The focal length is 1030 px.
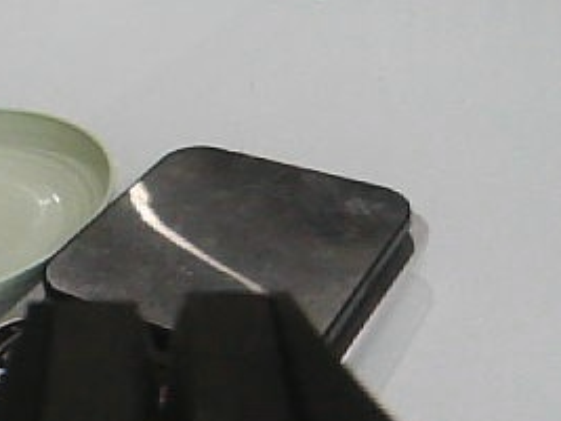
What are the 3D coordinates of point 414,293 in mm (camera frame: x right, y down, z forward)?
(62, 38, 512)

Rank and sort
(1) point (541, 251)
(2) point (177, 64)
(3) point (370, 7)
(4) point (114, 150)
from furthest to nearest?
(3) point (370, 7)
(2) point (177, 64)
(4) point (114, 150)
(1) point (541, 251)

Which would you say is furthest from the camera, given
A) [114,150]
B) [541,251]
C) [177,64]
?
[177,64]

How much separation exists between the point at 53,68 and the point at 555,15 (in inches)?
14.70

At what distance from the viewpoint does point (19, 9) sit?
0.851 meters

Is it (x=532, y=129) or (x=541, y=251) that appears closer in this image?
(x=541, y=251)

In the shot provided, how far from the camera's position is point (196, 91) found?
70.2 cm

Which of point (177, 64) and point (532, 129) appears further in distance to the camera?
point (177, 64)

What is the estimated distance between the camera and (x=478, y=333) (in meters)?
0.488

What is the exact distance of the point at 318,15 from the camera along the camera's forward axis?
81.0cm

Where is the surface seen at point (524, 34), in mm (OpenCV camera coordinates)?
(173, -127, 765)

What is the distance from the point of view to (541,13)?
2.617 ft

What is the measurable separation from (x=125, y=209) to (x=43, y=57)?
29.6cm

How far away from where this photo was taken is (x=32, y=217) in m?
0.560

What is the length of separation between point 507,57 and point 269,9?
19.6cm

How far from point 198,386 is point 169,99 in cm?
60.7

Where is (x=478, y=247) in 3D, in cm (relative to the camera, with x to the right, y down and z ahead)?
(9.7, 1.7, 54.4)

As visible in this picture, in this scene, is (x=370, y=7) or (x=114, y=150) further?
(x=370, y=7)

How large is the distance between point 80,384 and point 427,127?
1.879 feet

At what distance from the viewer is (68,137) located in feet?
1.976

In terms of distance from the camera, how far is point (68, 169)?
23.39 inches

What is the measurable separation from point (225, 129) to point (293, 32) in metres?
0.158

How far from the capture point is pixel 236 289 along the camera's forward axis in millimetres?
454
